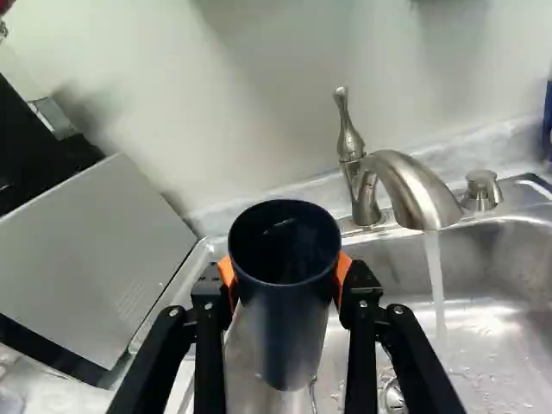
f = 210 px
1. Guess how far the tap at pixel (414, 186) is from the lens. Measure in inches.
around 7.3 inches
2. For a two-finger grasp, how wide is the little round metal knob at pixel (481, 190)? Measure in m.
around 0.061 meters
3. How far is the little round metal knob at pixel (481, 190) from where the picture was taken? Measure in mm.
around 349 millimeters
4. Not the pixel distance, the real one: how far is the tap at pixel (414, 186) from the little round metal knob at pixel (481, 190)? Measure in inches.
around 10.9 inches
